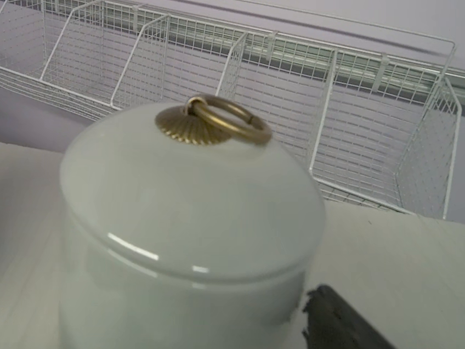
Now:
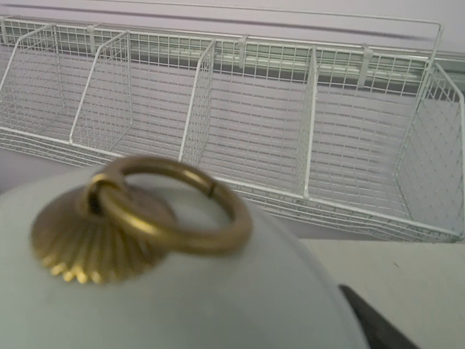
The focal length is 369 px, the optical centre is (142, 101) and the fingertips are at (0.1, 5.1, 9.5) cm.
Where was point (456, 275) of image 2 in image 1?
[414, 234]
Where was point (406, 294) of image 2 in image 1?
[371, 241]
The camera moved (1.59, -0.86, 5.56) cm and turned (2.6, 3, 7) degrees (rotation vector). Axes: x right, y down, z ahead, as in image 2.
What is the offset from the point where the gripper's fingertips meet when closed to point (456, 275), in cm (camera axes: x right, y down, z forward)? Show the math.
Match in image 1: (414, 234)
Lens distortion: small
Corrected for the turn = (414, 234) rotated by (-2.6, -3, -7) degrees = (404, 215)
Disparity in y = 215 - 275 = -60 px
Pixels from centre = 215 - 101 = 114 px
Depth = (focal length * move down - pixels from centre * move ahead) / disparity = (369 * (-0.86) - 114 * 5.56) / (-60) = (-317.34 - 633.84) / (-60) = -951.18 / (-60) = 15.9 cm
Right of the camera ~ 13.5 cm
Down from the camera ~ 7.0 cm
From the fingertips = (right, down, depth) - fingertips = (13.5, 7.0, 15.9) - (0.1, 5.1, 9.5) = (13.4, 1.9, 6.4) cm
Is that point where the fingertips would close? no
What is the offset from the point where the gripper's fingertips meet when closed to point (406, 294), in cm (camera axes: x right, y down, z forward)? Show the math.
Match in image 1: (371, 241)
Lens distortion: small
Corrected for the turn = (371, 241) rotated by (-2.6, -3, -7) degrees = (364, 228)
Disparity in y = 228 - 294 = -66 px
Pixels from centre = 228 - 101 = 127 px
Depth = (focal length * move down - pixels from centre * move ahead) / disparity = (369 * (-0.86) - 127 * 5.56) / (-66) = (-317.34 - 706.12) / (-66) = -1023.46 / (-66) = 15.5 cm
Right of the camera ~ 11.1 cm
Down from the camera ~ 7.6 cm
From the fingertips = (right, down, depth) - fingertips = (11.1, 7.6, 15.5) - (0.1, 5.1, 9.5) = (11.0, 2.5, 6.0) cm
Is that point where the fingertips would close? no
